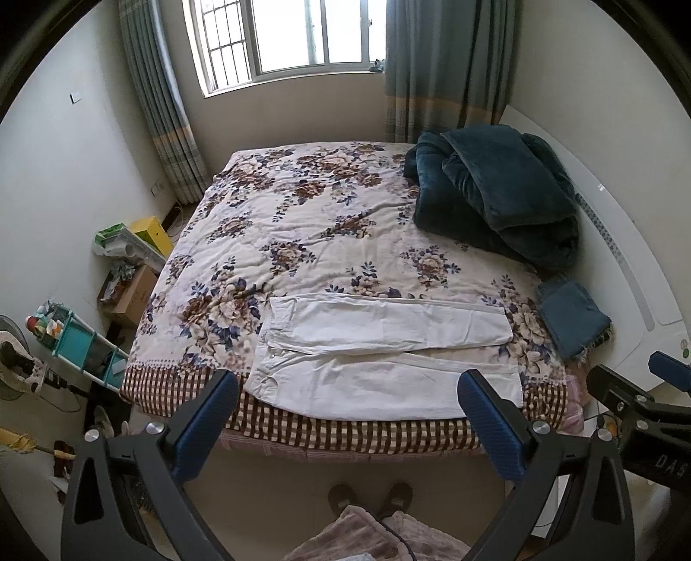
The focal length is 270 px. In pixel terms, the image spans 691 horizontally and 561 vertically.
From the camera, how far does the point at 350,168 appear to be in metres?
1.362

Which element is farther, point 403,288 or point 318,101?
point 318,101

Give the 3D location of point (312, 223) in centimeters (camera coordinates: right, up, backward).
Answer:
(-11.5, 31.0, -109.2)

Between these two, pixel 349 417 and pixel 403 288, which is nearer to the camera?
pixel 349 417

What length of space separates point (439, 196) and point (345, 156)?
787mm

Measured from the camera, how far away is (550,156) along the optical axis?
78.1 cm

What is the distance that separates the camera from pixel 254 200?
1.224m

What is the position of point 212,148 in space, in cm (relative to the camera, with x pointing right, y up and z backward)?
(-119.6, 140.5, -203.7)

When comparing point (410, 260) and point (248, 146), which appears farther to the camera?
point (248, 146)

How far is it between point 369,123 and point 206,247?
1664 millimetres

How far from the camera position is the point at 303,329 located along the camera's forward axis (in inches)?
31.36

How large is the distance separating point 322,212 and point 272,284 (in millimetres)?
420

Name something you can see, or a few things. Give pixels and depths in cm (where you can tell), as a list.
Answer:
- folded blue cloth (570, 315)
- white headboard (625, 258)
- floral bed (302, 224): 109.4 cm
- teal rack (78, 341)
- dark teal quilt (492, 193)

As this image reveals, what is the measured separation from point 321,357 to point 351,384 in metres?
0.112

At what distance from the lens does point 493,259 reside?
3.091 ft

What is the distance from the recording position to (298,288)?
0.897 meters

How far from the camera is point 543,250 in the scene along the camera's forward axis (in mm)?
787

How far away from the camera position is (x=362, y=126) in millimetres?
1880
